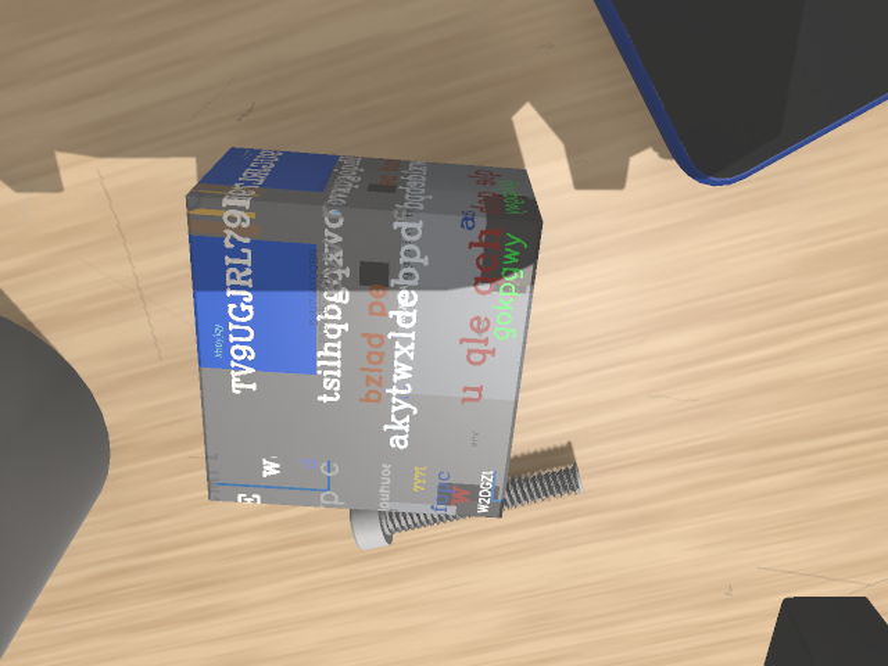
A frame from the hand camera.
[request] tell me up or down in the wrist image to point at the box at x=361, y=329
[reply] up
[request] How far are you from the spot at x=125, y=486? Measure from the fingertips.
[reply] 12.4 cm
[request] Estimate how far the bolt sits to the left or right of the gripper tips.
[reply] 2.7 cm to the right
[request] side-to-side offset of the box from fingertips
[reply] 0.5 cm to the left
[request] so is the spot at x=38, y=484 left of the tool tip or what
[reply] yes
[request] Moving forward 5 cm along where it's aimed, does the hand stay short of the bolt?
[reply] yes
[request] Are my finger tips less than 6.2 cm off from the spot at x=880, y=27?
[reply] no
